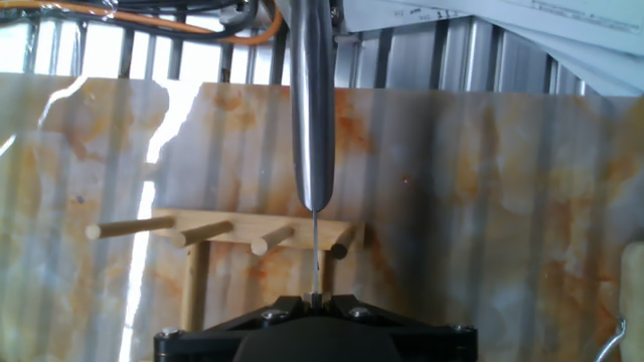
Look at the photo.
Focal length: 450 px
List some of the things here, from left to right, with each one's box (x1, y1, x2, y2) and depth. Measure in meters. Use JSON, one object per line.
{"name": "beige wooden object", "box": [86, 216, 175, 239], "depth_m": 0.248}
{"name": "wooden peg rack", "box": [86, 208, 364, 331], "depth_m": 0.332}
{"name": "beige wooden object", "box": [153, 208, 364, 250], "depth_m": 0.335}
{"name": "beige wooden object", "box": [172, 220, 234, 248], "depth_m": 0.252}
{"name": "beige wooden object", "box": [180, 243, 199, 332], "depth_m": 0.344}
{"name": "beige wooden object", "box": [251, 225, 294, 256], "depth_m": 0.242}
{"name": "beige wooden object", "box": [317, 250, 328, 293], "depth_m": 0.336}
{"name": "white paper sheet", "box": [493, 21, 644, 92], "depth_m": 0.319}
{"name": "white paper sheet", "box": [544, 47, 644, 97], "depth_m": 0.323}

